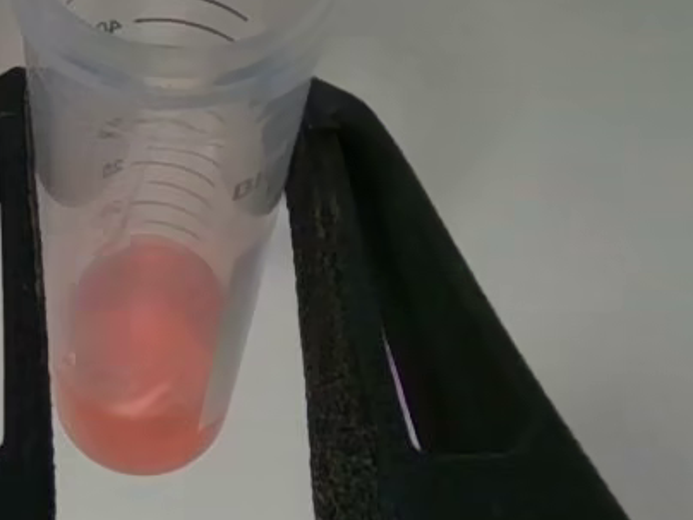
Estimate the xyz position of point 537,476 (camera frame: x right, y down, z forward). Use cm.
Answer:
(1.2, 1.5, 8.3)

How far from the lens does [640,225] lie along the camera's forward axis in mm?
314

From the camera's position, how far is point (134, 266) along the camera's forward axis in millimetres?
122

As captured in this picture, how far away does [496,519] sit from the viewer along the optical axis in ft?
0.262

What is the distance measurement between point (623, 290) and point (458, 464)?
0.764 feet

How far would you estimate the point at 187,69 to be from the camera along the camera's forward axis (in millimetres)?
99

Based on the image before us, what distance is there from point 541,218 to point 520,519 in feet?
0.785

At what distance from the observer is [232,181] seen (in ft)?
0.373

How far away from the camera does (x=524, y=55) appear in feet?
1.083

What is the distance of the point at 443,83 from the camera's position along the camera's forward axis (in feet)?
1.073

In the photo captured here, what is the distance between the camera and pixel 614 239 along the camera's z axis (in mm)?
313

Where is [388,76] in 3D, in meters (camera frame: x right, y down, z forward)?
(0.011, -0.053, 0.327)

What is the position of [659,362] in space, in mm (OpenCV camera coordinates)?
(74, 24, 302)

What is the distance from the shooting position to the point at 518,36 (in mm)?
332
